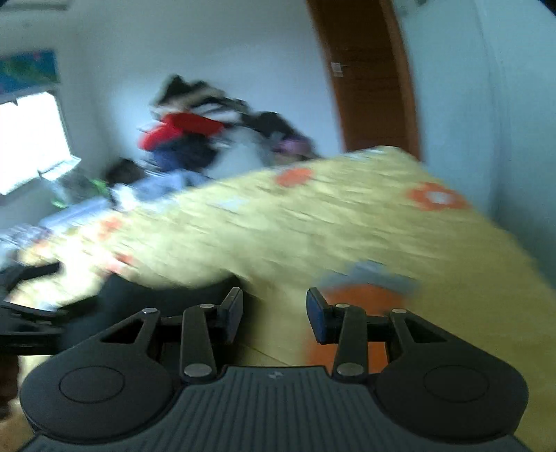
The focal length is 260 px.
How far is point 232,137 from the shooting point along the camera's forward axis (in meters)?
2.08

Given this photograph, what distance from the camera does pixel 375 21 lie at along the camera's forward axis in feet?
5.43

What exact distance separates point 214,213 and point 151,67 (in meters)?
2.67

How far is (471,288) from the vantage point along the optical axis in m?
0.19

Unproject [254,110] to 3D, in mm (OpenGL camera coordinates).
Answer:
(-204, 1191, -2313)

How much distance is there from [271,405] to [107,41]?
3.61 m

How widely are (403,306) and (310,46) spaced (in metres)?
2.50

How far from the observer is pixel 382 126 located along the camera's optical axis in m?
2.16

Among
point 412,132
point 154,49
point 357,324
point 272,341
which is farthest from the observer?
point 154,49

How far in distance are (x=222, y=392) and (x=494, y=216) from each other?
899 mm

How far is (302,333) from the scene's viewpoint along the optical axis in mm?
220

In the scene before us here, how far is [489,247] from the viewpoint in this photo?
22.4cm

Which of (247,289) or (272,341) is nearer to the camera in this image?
(272,341)

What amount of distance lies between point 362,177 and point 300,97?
207.2 centimetres

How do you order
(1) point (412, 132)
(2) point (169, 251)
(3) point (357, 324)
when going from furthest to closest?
(1) point (412, 132) → (2) point (169, 251) → (3) point (357, 324)

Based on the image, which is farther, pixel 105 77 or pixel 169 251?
pixel 105 77

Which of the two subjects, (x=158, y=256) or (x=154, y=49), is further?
(x=154, y=49)

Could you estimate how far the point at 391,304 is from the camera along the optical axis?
217 mm

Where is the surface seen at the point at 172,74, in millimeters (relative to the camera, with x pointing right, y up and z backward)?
(-1079, 1655, -2184)

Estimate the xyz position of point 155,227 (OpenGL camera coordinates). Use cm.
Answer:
(-29.0, 1.5, -57.9)

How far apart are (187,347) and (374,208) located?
0.36 m

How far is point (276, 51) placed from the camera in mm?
1997

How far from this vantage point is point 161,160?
1.81m
